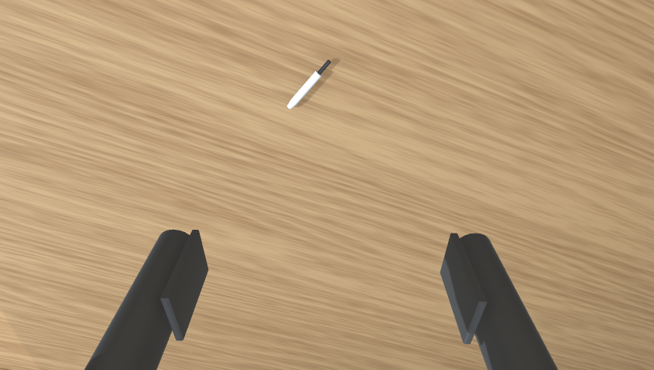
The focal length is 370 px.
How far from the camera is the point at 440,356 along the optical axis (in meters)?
0.563

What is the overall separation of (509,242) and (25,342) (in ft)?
2.375

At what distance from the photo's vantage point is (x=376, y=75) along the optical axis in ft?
1.033

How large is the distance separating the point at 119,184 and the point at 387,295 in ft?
1.142

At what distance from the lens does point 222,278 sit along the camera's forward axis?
0.473 m

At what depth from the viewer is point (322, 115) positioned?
1.107 ft

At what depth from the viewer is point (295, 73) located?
316 millimetres

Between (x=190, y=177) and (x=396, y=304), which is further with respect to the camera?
(x=396, y=304)

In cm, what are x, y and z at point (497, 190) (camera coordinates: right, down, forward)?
(17.8, 0.5, 38.0)

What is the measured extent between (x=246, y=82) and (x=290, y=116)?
4.9cm

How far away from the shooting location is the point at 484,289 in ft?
0.314

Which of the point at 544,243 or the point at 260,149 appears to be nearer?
the point at 260,149

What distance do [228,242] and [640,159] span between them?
43.9cm

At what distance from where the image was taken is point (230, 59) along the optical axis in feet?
1.018

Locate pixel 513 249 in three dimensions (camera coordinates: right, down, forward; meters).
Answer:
(0.218, 0.075, 0.428)

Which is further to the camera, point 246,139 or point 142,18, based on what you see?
point 246,139

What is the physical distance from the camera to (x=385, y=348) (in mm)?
553
